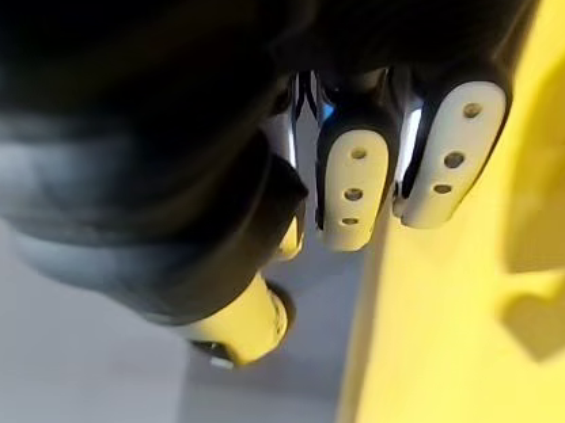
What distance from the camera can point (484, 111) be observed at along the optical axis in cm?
9.0

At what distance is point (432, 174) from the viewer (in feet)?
0.358

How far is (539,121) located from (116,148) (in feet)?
0.537

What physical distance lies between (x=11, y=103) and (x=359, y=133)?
0.067 metres

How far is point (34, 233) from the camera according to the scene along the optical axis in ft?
0.242

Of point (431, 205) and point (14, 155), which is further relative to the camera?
point (431, 205)

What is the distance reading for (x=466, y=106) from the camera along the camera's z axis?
9.0 centimetres

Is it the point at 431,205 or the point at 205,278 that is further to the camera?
the point at 431,205

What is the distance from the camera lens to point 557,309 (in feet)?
0.345

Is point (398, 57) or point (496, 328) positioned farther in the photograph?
point (496, 328)

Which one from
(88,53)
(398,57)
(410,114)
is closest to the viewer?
(88,53)

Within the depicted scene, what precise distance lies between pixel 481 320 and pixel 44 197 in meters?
0.124

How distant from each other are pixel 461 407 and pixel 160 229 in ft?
0.396

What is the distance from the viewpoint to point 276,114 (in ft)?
0.287

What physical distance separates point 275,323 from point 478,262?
91mm

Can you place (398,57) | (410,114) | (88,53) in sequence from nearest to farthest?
1. (88,53)
2. (398,57)
3. (410,114)

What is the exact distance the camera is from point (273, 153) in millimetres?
94

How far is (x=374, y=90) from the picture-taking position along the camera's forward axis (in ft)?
0.310

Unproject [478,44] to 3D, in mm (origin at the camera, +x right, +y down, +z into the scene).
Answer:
(33, -28, 72)

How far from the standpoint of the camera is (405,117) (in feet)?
0.330

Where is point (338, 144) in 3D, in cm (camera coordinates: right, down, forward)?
(1.3, -1.5, 9.9)

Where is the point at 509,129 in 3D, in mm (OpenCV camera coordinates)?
(94, -34, 171)

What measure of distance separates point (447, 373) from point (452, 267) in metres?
0.040
